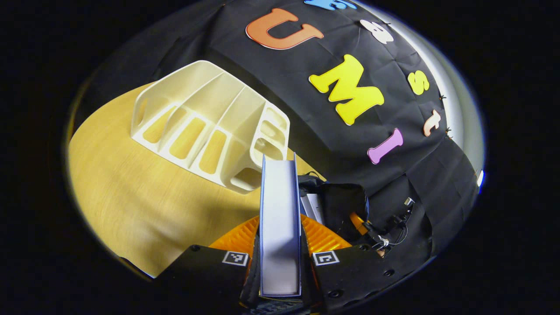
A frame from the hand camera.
The cream plastic bookshelf at 210,126 appears at a camera distance of 39 centimetres.
The blue-edged book at 280,218 and the cream plastic bookshelf at 210,126 sit about 39 centimetres from each other.
Given point 179,99 and the blue-edged book at 280,218, the farther one from the lens is point 179,99.
The distance from the camera to point 185,120 is 31 centimetres.
Point 254,251 sits 8 centimetres from the camera.
